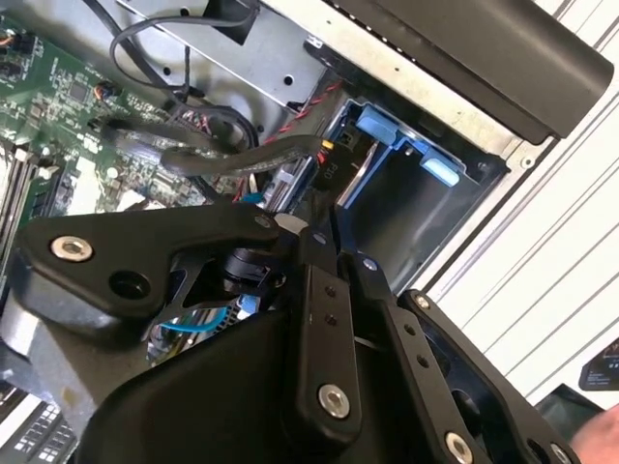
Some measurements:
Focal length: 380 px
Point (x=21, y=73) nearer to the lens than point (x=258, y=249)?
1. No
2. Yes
1
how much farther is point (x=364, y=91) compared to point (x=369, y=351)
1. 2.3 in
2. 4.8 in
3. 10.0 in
1
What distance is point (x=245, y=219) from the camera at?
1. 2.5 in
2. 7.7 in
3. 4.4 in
3
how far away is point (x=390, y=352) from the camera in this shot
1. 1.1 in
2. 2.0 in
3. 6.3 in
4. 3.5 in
4
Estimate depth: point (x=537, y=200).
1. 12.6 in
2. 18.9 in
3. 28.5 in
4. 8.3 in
1
